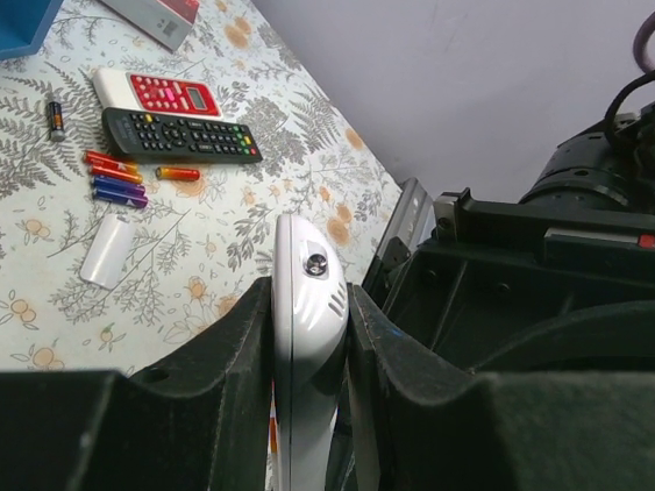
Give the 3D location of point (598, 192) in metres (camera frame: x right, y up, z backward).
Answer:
(0.117, 0.023, -0.198)

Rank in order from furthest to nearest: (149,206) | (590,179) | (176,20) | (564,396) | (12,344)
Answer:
(176,20) > (149,206) > (12,344) > (590,179) > (564,396)

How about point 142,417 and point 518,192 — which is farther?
point 518,192

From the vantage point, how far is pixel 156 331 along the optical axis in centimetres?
35.0

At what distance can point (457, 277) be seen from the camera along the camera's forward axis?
0.595 ft

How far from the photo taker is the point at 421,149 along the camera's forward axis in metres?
0.79

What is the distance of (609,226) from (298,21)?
27.39 inches

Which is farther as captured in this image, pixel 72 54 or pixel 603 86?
pixel 603 86

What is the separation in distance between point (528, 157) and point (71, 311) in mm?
691

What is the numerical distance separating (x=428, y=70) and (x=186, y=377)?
28.81 inches

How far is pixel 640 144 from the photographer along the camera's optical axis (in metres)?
0.21

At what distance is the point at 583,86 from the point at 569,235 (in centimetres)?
62.0

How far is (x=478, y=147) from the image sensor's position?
75.9 centimetres

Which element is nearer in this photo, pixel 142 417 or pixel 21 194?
pixel 142 417

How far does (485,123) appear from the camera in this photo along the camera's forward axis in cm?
73.4

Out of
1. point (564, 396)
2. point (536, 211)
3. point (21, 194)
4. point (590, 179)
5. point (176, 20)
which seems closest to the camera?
point (564, 396)

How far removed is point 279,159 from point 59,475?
55.1 cm

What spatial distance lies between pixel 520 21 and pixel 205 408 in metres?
0.74

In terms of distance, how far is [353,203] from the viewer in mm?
650

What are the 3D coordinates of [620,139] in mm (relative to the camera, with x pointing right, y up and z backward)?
(148, 54, -230)

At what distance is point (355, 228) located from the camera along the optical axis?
2.057ft

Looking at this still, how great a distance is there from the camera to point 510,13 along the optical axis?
0.64 meters

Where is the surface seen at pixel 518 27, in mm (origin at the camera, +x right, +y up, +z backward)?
(273, 312, -647)
